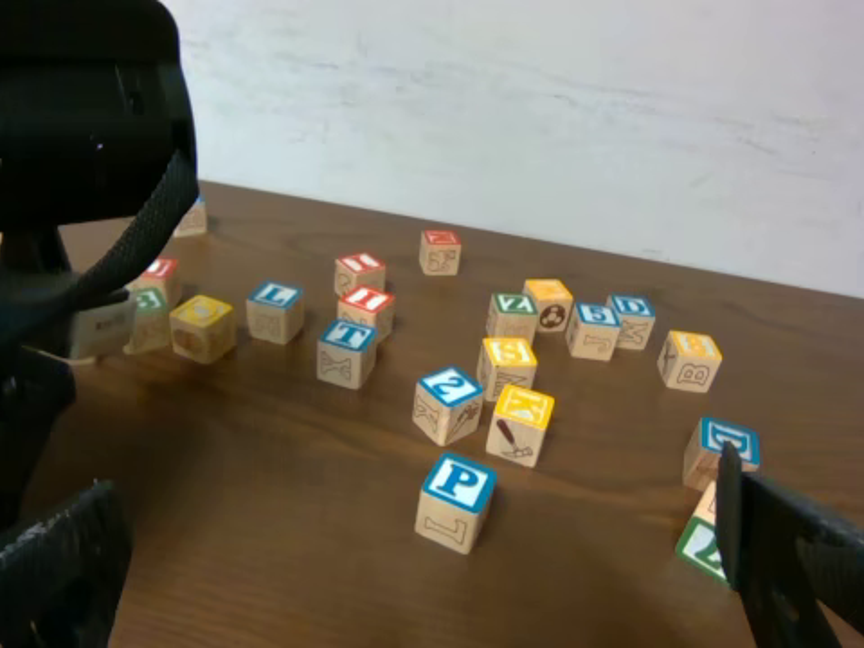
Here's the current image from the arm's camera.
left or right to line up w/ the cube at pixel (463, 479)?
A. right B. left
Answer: A
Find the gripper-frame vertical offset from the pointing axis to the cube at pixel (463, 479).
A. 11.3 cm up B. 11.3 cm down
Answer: B
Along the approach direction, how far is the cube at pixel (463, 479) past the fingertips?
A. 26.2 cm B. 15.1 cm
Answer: B
